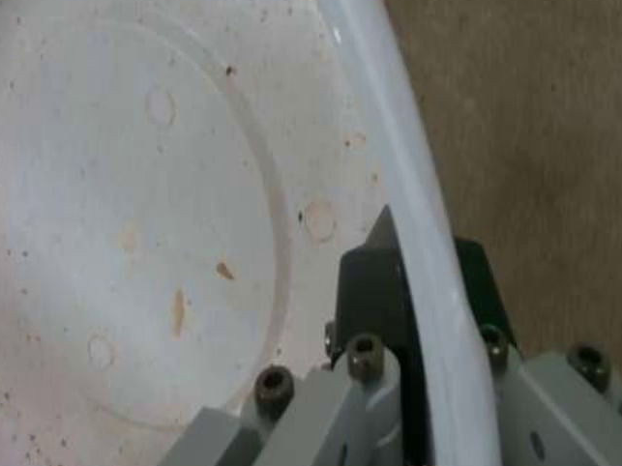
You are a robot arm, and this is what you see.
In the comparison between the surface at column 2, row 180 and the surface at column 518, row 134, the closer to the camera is the surface at column 2, row 180.
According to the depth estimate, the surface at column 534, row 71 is 23.5 inches from the camera.
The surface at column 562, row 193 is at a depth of 23.7 inches.
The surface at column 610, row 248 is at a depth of 23.1 inches.
